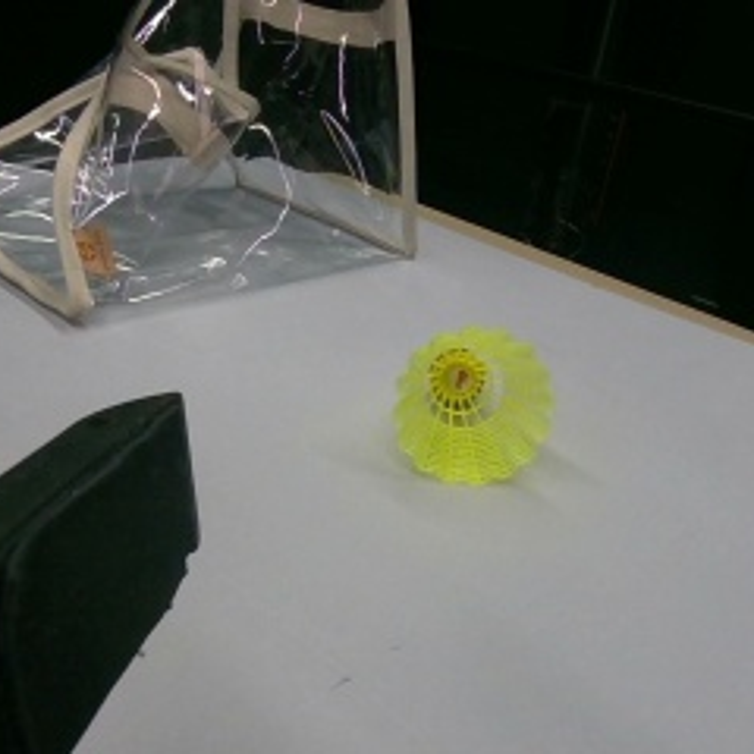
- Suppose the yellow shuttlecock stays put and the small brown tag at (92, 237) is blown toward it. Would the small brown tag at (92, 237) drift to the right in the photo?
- Yes
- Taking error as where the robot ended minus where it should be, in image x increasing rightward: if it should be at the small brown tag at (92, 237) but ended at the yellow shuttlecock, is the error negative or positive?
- Positive
